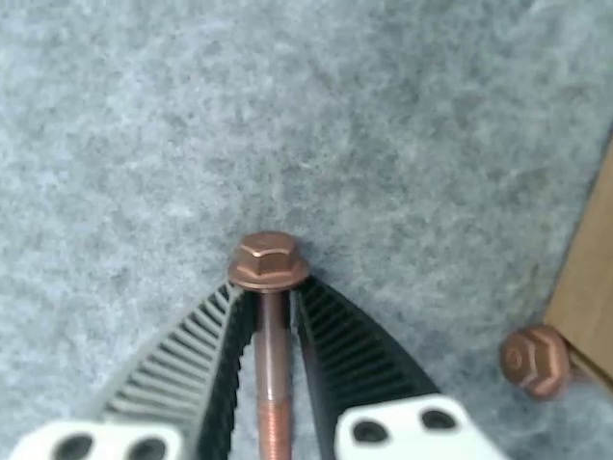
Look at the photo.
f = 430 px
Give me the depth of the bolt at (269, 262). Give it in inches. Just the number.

4.1

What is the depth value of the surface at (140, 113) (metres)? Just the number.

0.108

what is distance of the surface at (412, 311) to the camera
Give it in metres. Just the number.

0.118

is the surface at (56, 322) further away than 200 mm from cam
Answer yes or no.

no

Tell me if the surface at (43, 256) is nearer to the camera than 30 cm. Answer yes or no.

yes

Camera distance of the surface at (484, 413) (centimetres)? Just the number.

12.4

